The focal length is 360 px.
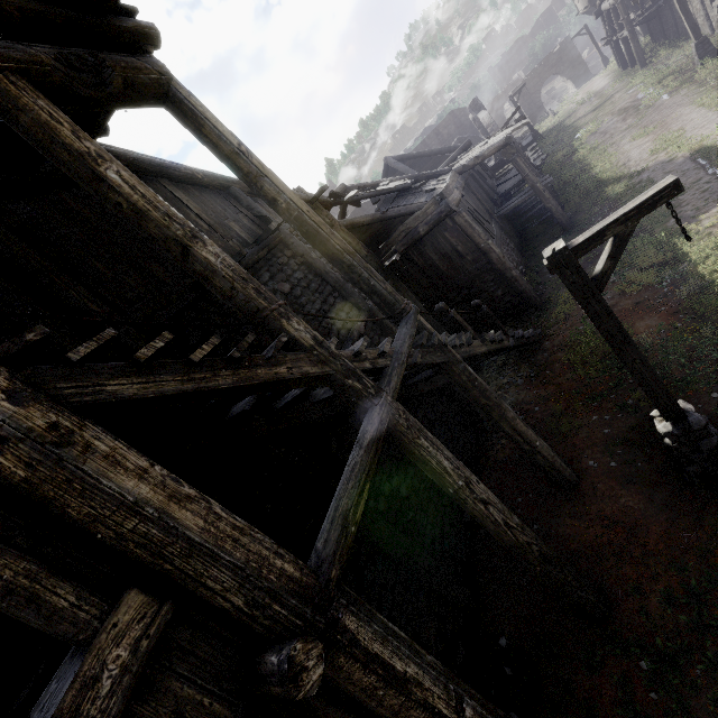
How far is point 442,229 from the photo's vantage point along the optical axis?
13070mm

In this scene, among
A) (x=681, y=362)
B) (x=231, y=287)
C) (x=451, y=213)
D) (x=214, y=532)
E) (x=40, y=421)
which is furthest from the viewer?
(x=451, y=213)

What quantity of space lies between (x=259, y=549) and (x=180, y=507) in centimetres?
64

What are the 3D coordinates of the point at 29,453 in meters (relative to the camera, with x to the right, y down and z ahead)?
(-1.86, 0.54, 2.03)

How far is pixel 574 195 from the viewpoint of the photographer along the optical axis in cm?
1838

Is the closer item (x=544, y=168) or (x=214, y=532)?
(x=214, y=532)

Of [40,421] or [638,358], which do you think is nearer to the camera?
[40,421]

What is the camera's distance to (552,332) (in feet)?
37.8

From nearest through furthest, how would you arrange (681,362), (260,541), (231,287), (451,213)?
1. (260,541)
2. (231,287)
3. (681,362)
4. (451,213)

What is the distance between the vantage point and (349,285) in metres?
9.35

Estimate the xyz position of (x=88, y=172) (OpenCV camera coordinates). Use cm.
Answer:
(-254, -175, 337)

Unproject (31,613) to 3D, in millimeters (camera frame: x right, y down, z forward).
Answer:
(-1704, 1324, 1871)

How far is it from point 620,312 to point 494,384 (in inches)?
158

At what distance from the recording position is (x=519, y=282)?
1301 centimetres

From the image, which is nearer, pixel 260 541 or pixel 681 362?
pixel 260 541

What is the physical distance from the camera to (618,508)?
6578 millimetres

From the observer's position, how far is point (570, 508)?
7.11m

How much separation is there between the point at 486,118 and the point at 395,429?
3334 cm

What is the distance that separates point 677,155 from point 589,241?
14.5 meters

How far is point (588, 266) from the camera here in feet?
43.0

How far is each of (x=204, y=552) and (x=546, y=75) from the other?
60.8m

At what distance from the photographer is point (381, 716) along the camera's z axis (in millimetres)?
2764

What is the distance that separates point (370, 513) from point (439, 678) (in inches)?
129
